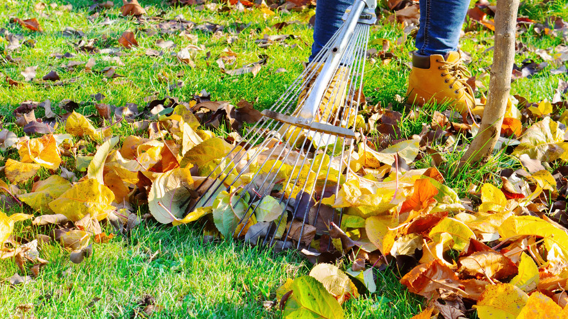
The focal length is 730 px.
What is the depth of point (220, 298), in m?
1.194
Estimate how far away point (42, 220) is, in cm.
133.4
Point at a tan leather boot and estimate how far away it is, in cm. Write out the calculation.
Pixel: (440, 82)
Endpoints: (412, 70), (473, 97)
Size in pixels = √((473 − 412)² + (97 − 70)²) = 67 px
Physical size ≈ 16.9 cm
Depth = focal length × physical size ÷ size in pixels = 730 × 16.9 ÷ 67 = 184.1 cm
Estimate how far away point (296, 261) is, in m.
1.298
